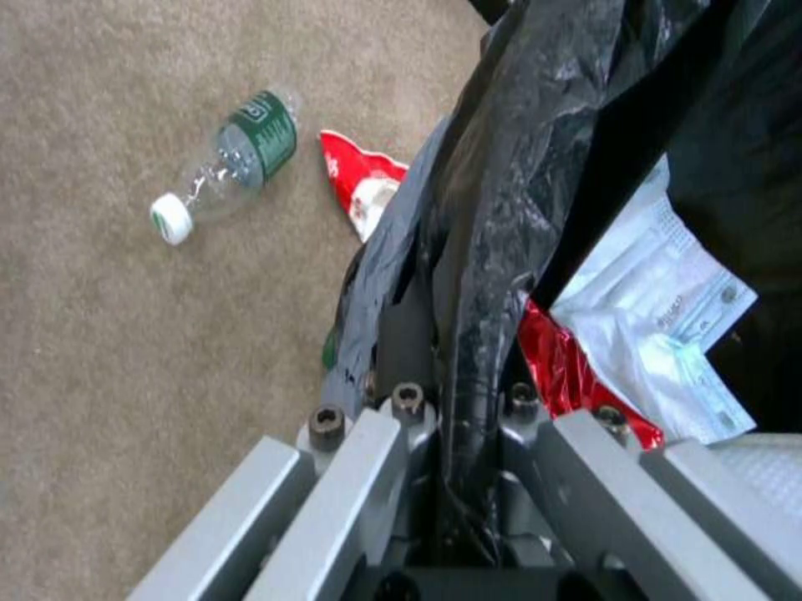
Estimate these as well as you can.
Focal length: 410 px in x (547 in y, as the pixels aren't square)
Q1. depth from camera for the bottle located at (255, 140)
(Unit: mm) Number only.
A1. 393

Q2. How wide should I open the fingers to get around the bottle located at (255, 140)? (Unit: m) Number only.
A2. 0.070

